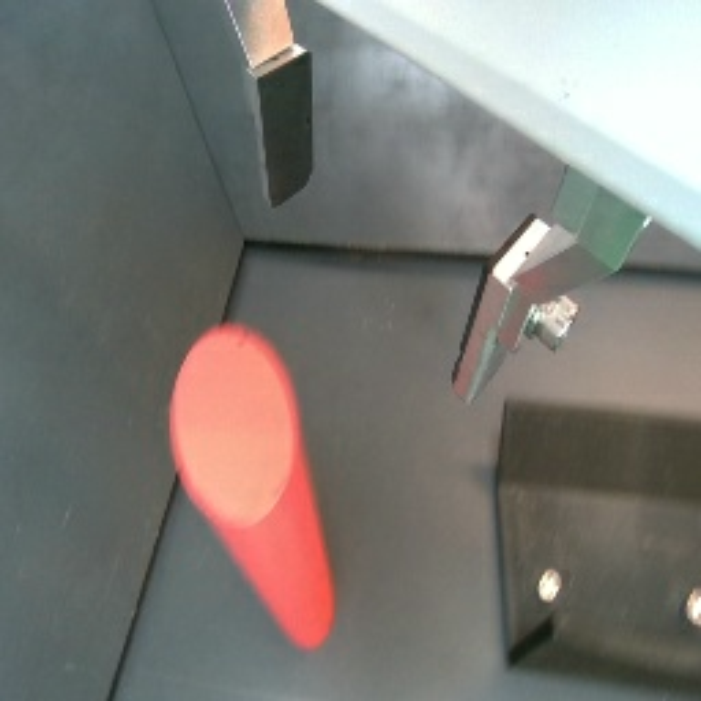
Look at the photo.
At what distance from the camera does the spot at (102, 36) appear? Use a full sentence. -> The scene depth at the spot at (102, 36) is 319 mm.
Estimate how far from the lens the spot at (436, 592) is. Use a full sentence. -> In this image, the depth of the spot at (436, 592) is roughly 246 mm.
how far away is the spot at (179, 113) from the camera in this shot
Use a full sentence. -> The distance between the lens and the spot at (179, 113) is 355 mm.
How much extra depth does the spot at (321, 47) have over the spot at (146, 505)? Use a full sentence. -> In this image, the spot at (321, 47) is behind the spot at (146, 505) by roughly 87 mm.
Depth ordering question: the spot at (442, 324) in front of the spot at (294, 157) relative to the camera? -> no
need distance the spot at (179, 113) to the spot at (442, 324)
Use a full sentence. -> The real-world distance between the spot at (179, 113) and the spot at (442, 324) is approximately 253 mm.
